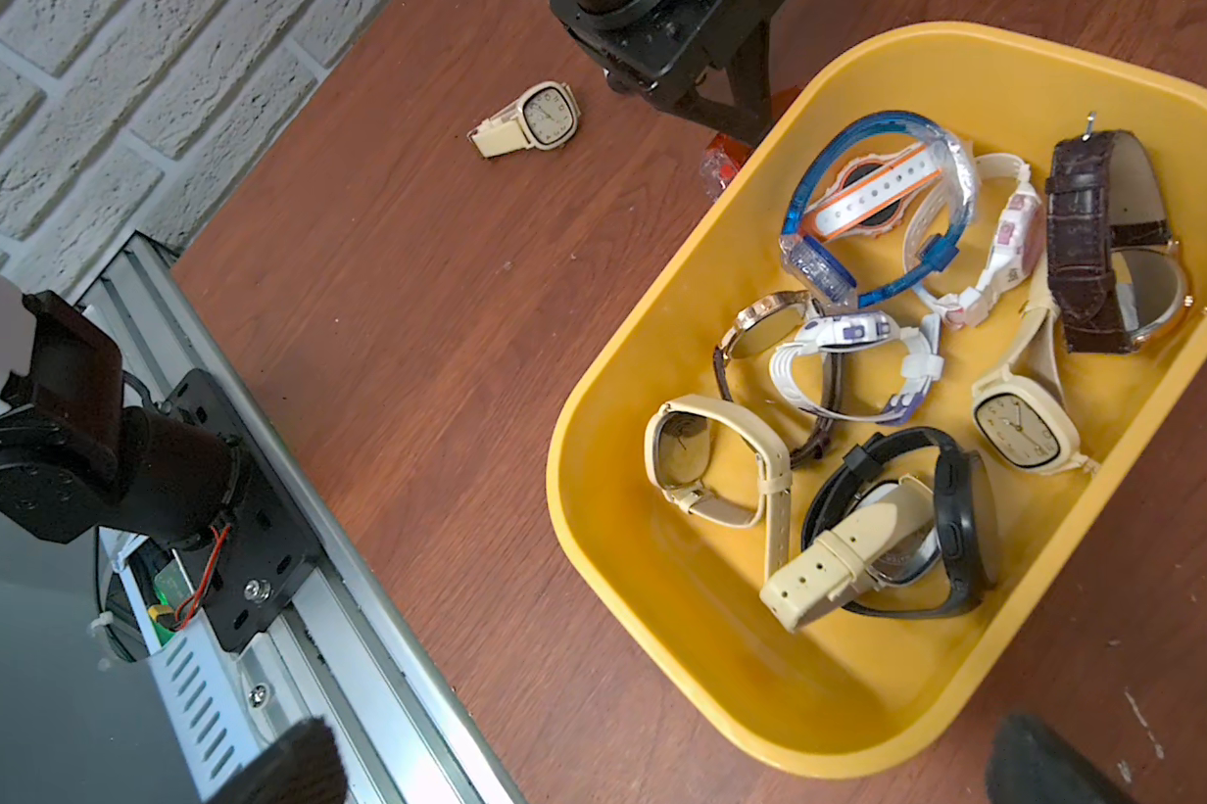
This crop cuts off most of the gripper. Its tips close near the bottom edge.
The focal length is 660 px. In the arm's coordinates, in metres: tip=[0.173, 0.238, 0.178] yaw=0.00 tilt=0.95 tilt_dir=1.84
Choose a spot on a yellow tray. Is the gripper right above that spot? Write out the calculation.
Yellow tray: pixel (834, 699)
Spot straight below the gripper: (811, 739)
Error right in the picture ≈ 0.000 m
Error up in the picture ≈ 0.011 m
Picture right, in the arm's axes = (cos(yaw), sin(yaw)) = (cos(0.00), sin(0.00)) = (1.000, 0.000)
Picture up, in the arm's axes = (-sin(yaw), cos(yaw)) = (0.000, 1.000)
Move = error right × picture right + error up × picture up = 0.000 × (1.000, 0.000) + 0.011 × (0.000, 1.000) = (0.000, 0.011) m
Goal = tip + move = (0.173, 0.238) + (0.000, 0.011) = (0.173, 0.249) m
Length of the move = √(0.000² + 0.011²) = 0.011 m
Lined up (within 0.02 m)? 0.011 < 0.02, so yes
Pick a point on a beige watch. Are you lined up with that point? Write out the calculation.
Beige watch: pixel (540, 119)
Spot straight below the gripper: (811, 739)
Error right in the picture ≈ -0.149 m
Error up in the picture ≈ 0.314 m
Picture right, in the arm's axes = (cos(yaw), sin(yaw)) = (cos(0.00), sin(0.00)) = (1.000, 0.000)
Picture up, in the arm's axes = (-sin(yaw), cos(yaw)) = (0.000, 1.000)
Move = error right × picture right + error up × picture up = -0.149 × (1.000, 0.000) + 0.314 × (0.000, 1.000) = (-0.149, 0.314) m
Goal = tip + move = (0.173, 0.238) + (-0.149, 0.314) = (0.024, 0.552) m
Length of the move = √((-0.149)² + 0.314²) = 0.348 m
Lined up (within 0.02 m)? 0.348 ≥ 0.02, so no
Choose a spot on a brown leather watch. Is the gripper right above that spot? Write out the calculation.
Brown leather watch: pixel (1102, 185)
Spot straight below the gripper: (811, 739)
Error right in the picture ≈ 0.106 m
Error up in the picture ≈ 0.151 m
Picture right, in the arm's axes = (cos(yaw), sin(yaw)) = (cos(0.00), sin(0.00)) = (1.000, 0.000)
Picture up, in the arm's axes = (-sin(yaw), cos(yaw)) = (0.000, 1.000)
Move = error right × picture right + error up × picture up = 0.106 × (1.000, 0.000) + 0.151 × (0.000, 1.000) = (0.106, 0.151) m
Goal = tip + move = (0.173, 0.238) + (0.106, 0.151) = (0.279, 0.389) m
Length of the move = √(0.106² + 0.151²) = 0.184 m
Lined up (within 0.02 m)? 0.184 ≥ 0.02, so no
